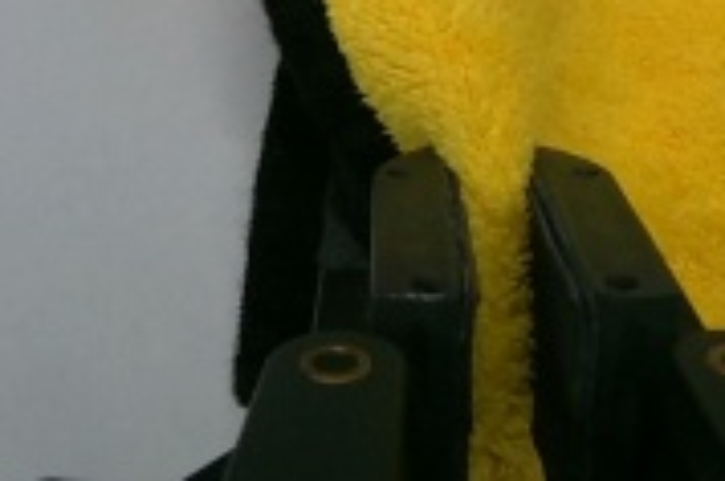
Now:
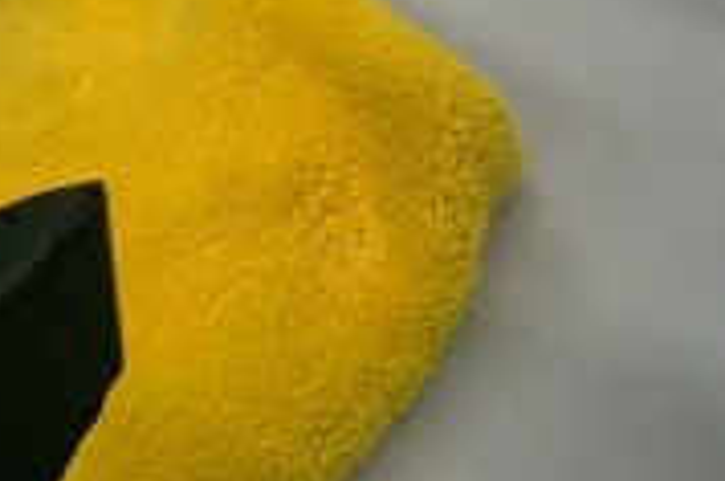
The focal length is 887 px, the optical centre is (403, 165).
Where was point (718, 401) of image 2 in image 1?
out of view
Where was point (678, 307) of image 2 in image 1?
out of view
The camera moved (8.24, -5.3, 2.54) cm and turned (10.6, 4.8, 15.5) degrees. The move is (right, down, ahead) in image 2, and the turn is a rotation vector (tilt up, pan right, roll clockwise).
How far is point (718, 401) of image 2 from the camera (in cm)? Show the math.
In image 1: out of view, so can't triangulate
Depth by eye: about 12.5 cm
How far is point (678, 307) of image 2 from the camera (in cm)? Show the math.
In image 1: out of view, so can't triangulate
Depth by eye: about 13.3 cm
